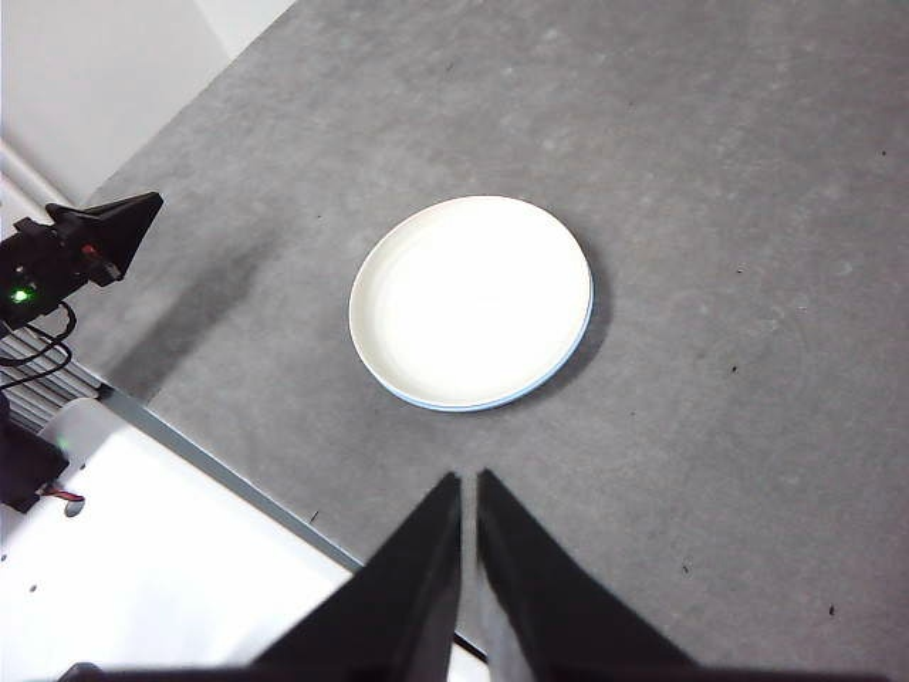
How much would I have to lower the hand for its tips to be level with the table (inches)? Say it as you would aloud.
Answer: Thirteen inches.
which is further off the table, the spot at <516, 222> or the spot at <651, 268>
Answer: The spot at <516, 222>.
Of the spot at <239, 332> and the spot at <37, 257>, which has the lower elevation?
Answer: The spot at <239, 332>.
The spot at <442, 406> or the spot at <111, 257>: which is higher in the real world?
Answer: The spot at <111, 257>.
